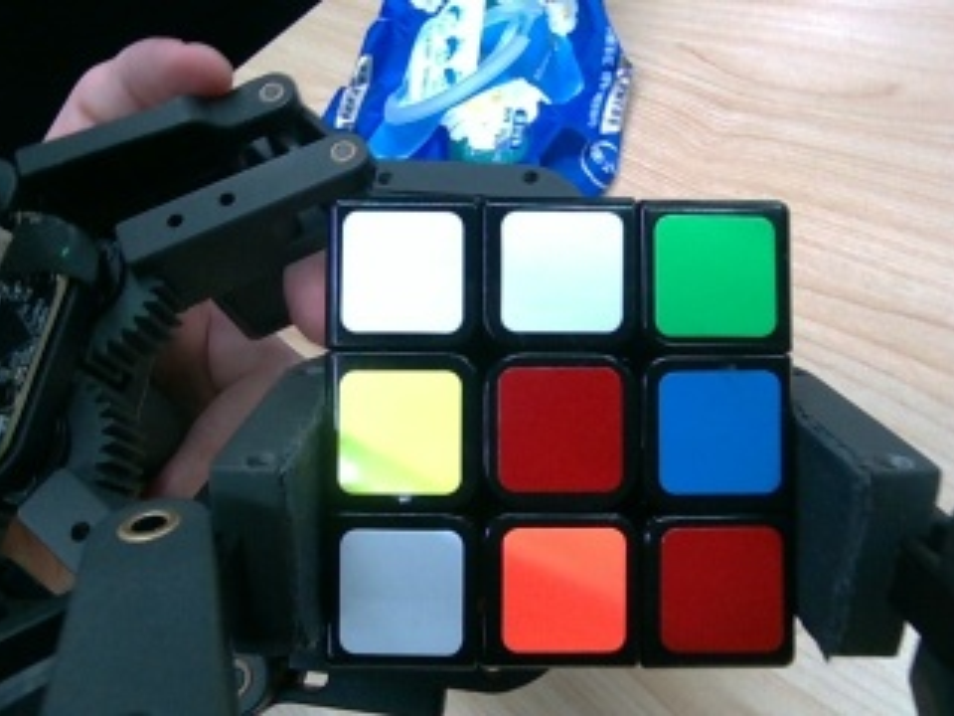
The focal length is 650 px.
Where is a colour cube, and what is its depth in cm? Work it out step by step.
Position in the image: (556, 499)
Edges: (558, 204), (558, 663)
Size in pixels = 663 - 204 = 459 px
True size ≈ 5.7 cm
Depth = focal length · true size / size in pixels = 650 · 5.7 / 459 = 8.1 cm
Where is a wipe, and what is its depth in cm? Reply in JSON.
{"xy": [490, 79], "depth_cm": 27.3}
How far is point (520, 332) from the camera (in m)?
0.081
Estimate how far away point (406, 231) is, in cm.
8.2
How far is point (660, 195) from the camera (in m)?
0.258
